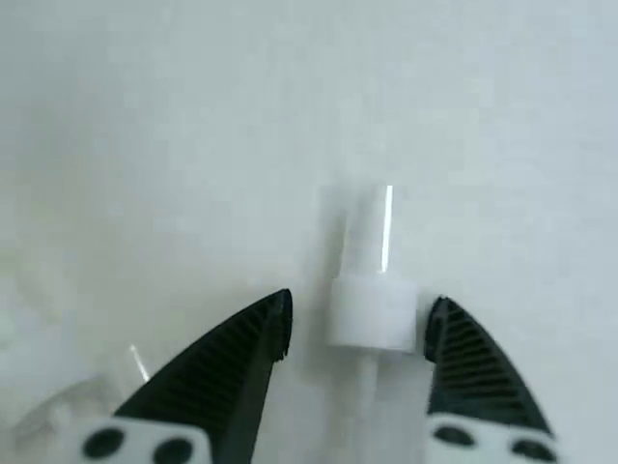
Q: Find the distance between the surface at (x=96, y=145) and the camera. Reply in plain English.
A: About 146 millimetres from the camera.
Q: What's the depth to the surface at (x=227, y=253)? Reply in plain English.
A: 139 millimetres, roughly.
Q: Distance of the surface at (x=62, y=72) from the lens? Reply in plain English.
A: About 152 millimetres from the camera.
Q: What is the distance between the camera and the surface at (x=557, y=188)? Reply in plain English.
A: That's 139 millimetres.
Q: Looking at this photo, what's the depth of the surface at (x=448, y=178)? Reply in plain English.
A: The surface at (x=448, y=178) sits about 139 millimetres away.
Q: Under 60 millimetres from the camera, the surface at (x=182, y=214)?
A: no
